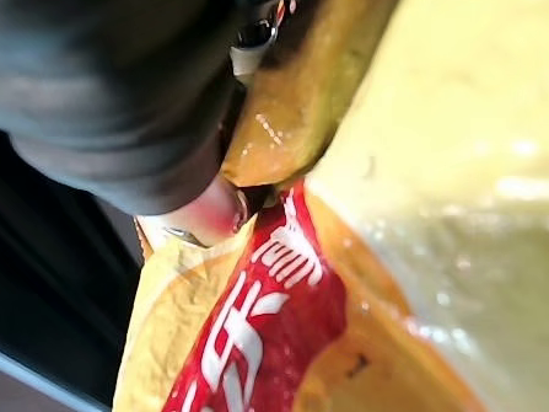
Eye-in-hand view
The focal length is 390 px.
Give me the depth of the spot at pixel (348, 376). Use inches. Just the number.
2.8

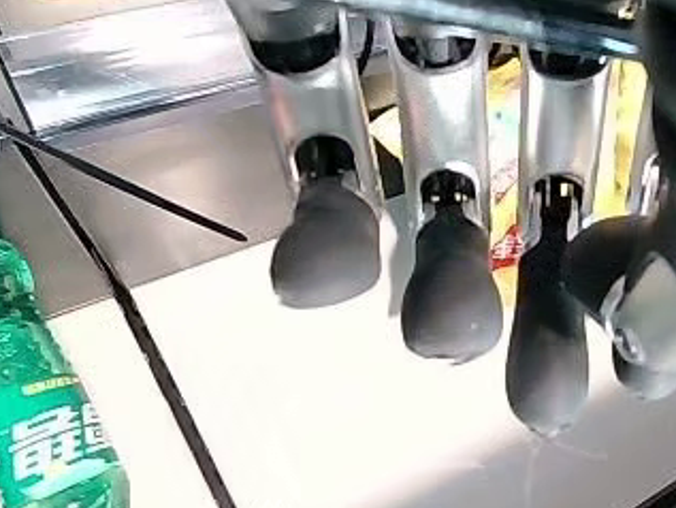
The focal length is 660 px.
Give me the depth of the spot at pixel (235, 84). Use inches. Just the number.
14.0

